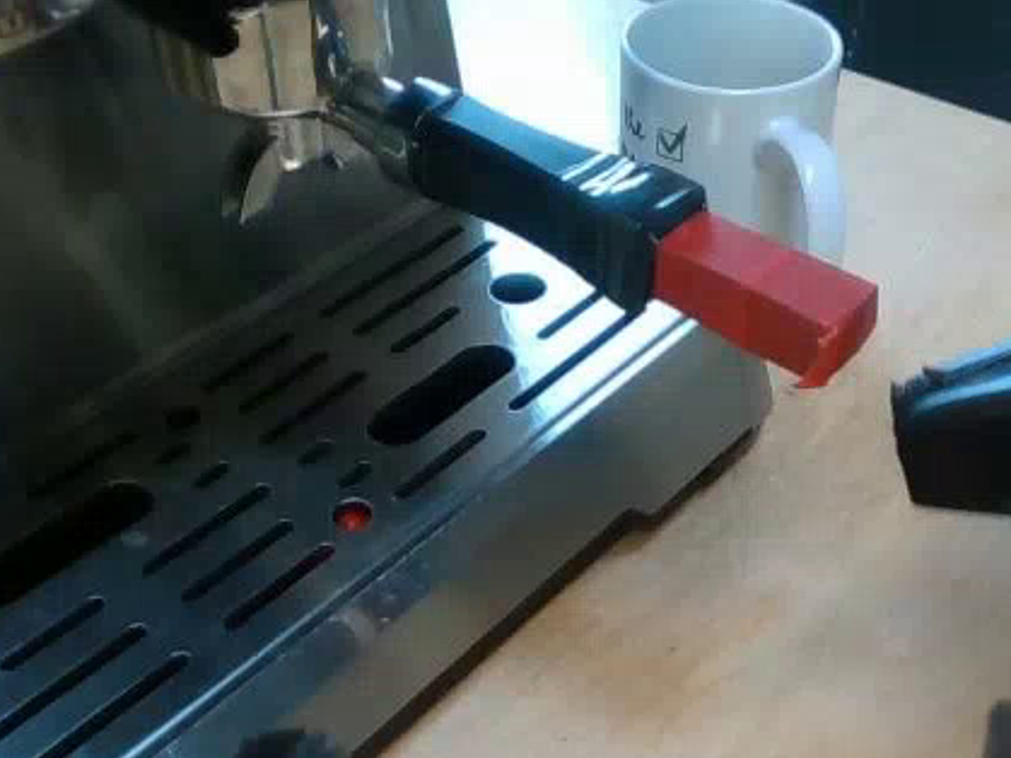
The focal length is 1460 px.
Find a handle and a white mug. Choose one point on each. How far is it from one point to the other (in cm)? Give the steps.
Handle: at (790, 148), depth ≈ 50.3 cm
White mug: at (727, 124), depth ≈ 51.1 cm
Difference across the image ≈ 2.3 cm
Depth difference = 51.1 - 50.3 = 0.8 cm
Distance = √(difference across the image² + depth difference²) = √(2.3² + 0.8²) = 2.4 cm
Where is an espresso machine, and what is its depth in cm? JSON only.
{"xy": [228, 428], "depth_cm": 42.4}
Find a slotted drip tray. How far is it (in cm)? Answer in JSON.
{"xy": [34, 633], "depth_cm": 36.4}
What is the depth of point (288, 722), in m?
0.36
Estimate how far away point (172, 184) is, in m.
0.42
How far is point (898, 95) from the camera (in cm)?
70.8
